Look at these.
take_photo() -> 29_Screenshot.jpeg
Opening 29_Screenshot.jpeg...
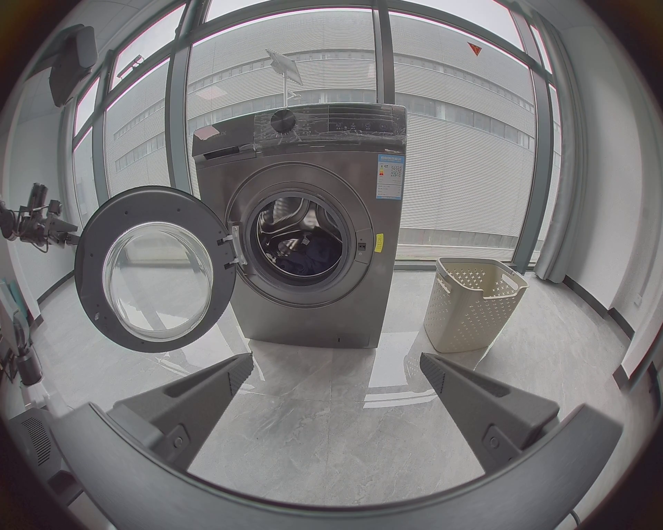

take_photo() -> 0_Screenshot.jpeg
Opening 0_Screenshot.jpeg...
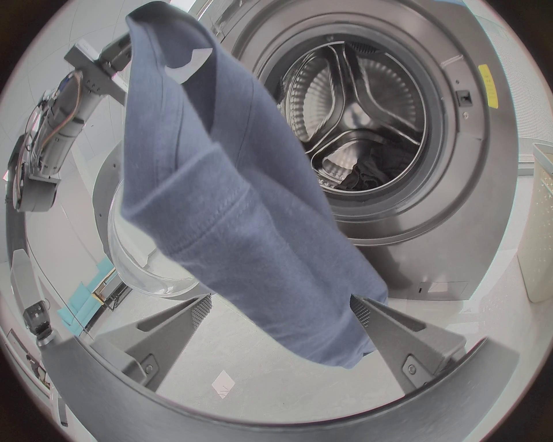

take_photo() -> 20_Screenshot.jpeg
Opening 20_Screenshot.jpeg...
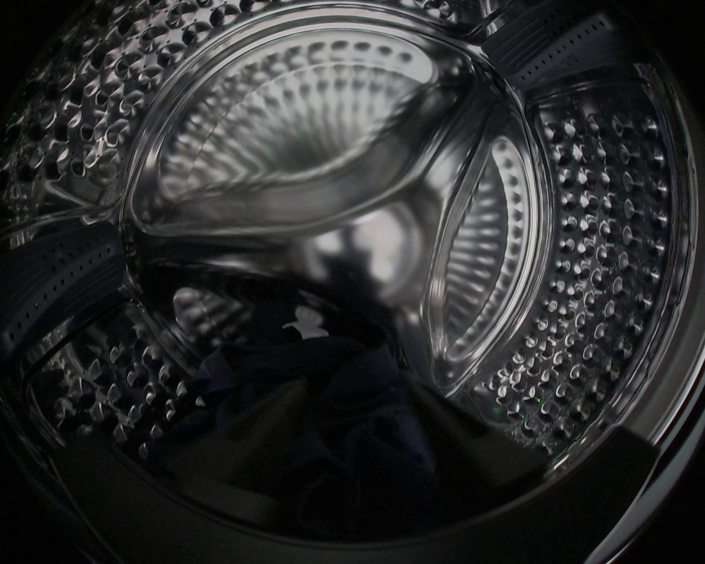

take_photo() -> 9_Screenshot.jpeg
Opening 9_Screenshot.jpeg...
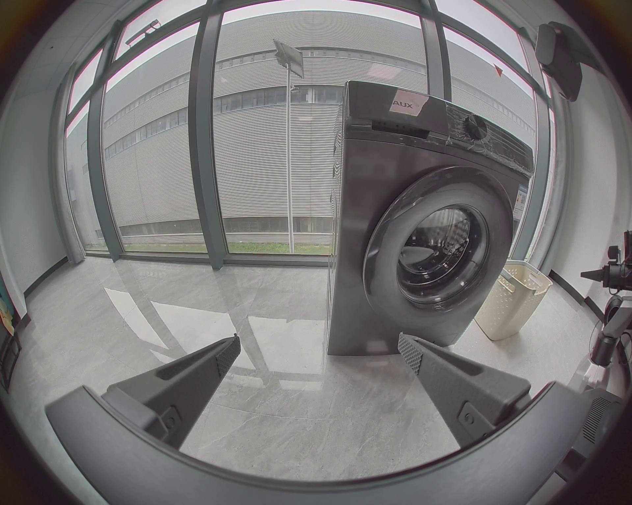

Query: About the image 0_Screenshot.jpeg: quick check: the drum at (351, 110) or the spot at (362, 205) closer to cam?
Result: spot at (362, 205)
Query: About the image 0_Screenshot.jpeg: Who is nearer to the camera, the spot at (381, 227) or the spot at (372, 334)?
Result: spot at (372, 334)
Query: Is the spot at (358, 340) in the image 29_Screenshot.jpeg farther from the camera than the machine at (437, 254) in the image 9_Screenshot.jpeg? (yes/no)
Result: yes
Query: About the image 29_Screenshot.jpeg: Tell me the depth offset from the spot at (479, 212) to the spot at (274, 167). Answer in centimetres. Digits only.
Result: -74.5
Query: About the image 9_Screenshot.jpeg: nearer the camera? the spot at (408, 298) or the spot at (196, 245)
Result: spot at (408, 298)
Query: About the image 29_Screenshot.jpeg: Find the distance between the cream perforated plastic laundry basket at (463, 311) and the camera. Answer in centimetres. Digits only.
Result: 53.4
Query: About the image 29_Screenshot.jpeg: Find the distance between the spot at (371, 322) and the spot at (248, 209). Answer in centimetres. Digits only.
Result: 54.9
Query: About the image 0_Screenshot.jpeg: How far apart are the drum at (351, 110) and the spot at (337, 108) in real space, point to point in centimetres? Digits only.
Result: 4.5
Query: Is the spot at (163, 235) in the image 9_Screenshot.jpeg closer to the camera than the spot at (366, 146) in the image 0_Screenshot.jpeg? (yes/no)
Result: no
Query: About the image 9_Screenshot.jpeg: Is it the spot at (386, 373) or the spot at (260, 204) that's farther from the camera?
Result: spot at (260, 204)
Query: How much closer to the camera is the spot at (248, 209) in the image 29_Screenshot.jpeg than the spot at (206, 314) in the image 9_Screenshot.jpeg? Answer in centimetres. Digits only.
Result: 29.6
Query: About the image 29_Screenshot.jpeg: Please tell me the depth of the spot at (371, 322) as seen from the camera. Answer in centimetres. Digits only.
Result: 62.0
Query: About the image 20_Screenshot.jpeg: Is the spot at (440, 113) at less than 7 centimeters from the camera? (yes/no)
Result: no
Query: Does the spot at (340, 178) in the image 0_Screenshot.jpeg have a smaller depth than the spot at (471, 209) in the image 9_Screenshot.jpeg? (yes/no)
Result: no
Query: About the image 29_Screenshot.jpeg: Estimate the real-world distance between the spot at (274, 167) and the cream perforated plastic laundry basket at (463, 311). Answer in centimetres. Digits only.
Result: 75.0
